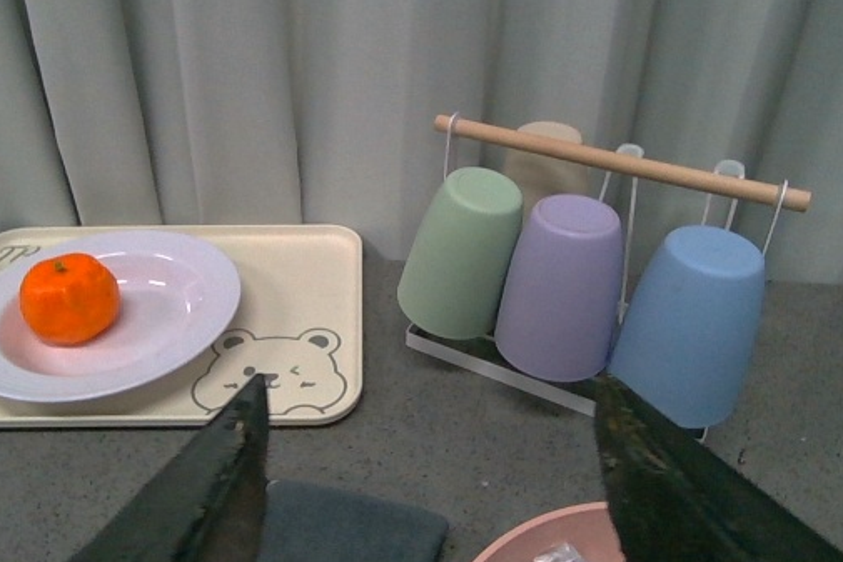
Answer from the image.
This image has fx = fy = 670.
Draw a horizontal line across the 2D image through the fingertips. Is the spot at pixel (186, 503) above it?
No.
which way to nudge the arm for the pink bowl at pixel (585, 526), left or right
Going by the photo, right.
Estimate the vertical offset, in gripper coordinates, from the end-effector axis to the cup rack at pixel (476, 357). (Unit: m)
The gripper's vertical error to the cup rack at pixel (476, 357), expressed in its own frame, is 0.264 meters down.
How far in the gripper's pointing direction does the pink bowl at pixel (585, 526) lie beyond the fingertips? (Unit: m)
About 0.119 meters along the axis.
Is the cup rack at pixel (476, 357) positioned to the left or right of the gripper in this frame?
The answer is right.
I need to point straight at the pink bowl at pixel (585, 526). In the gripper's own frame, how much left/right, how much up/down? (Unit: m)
Shift 0.091 meters to the right and 0.192 meters down.
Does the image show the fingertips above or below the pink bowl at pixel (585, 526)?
In the image, the fingertips are above the pink bowl at pixel (585, 526).
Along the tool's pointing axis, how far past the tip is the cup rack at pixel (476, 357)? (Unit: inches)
About 12.7 inches along the axis.
